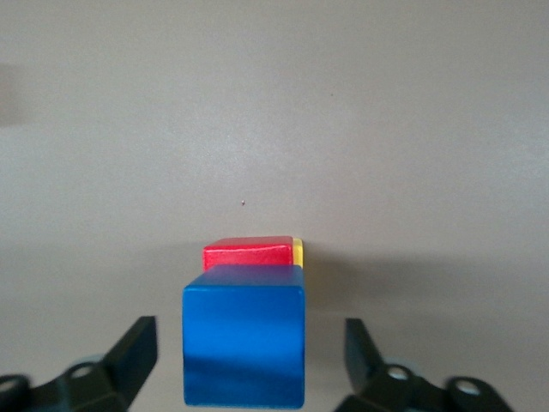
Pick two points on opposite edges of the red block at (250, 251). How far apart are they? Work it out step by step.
True size ≈ 5.3 cm
Endpoints: (202, 255), (293, 249)
Size in pixels = √((293 − 202)² + (255 − 249)²) = 91 px
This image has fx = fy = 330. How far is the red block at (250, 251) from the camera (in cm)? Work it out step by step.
Depth = focal length × true size / size in pixels = 330 × 5.3 / 91 = 19.2 cm
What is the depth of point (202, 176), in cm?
28.1
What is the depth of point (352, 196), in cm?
27.3
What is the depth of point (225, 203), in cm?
27.9
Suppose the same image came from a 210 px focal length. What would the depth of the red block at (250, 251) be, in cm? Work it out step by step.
Depth = focal length × true size / size in pixels = 210 × 5.3 / 91 = 12.2 cm
